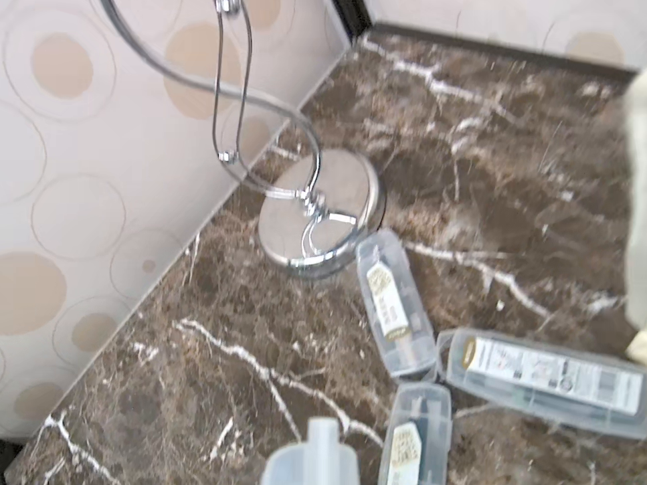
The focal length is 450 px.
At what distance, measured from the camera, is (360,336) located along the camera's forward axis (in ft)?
1.315

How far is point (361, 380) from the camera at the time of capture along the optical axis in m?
0.380

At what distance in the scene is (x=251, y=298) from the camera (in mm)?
480

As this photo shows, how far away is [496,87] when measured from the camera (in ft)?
1.564

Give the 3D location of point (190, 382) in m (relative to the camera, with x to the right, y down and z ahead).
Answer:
(-0.141, 0.138, 0.460)

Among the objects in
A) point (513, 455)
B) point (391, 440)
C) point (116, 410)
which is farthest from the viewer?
point (116, 410)

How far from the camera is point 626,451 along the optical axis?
281 mm

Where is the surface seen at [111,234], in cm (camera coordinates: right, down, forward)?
(-26.9, -0.8, 56.1)

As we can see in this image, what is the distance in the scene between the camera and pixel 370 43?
610mm

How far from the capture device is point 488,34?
0.535 meters

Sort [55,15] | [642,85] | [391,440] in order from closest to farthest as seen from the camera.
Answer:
[642,85] < [391,440] < [55,15]

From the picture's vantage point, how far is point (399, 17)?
620 millimetres

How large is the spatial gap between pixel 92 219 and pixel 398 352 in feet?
1.311

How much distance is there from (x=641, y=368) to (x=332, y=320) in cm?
23.6

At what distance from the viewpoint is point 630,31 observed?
42.2 cm

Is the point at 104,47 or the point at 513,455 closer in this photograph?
the point at 513,455

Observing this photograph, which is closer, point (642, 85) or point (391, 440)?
point (642, 85)

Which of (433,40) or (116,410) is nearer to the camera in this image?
(116,410)

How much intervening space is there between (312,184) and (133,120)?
0.239 meters

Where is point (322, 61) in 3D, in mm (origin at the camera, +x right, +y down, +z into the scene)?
(-3, -242, 674)

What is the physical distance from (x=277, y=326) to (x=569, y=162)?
299mm

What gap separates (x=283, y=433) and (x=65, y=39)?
420mm

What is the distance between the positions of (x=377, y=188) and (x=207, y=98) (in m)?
0.266
